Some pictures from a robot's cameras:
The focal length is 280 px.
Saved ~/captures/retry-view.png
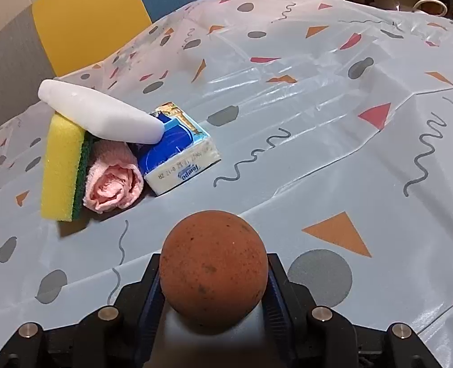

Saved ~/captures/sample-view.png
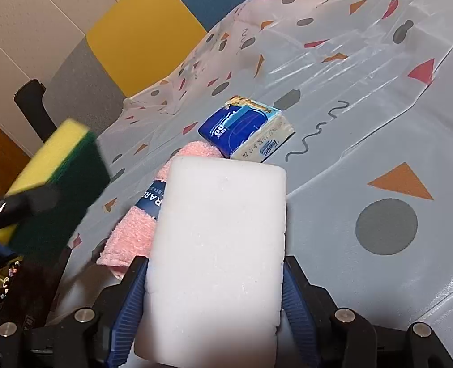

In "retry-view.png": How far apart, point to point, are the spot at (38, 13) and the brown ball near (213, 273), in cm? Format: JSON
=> {"result_cm": 107}
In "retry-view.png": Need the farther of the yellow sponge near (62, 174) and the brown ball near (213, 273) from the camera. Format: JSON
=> {"result": "yellow sponge"}
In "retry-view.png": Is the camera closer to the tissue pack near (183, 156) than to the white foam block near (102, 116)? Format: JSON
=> {"result": false}
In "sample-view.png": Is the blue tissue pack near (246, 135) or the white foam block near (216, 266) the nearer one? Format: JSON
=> {"result": "white foam block"}
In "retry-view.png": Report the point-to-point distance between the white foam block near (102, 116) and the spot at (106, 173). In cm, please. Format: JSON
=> {"result_cm": 4}
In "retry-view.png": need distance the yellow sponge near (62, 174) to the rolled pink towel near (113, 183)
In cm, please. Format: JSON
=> {"result_cm": 4}
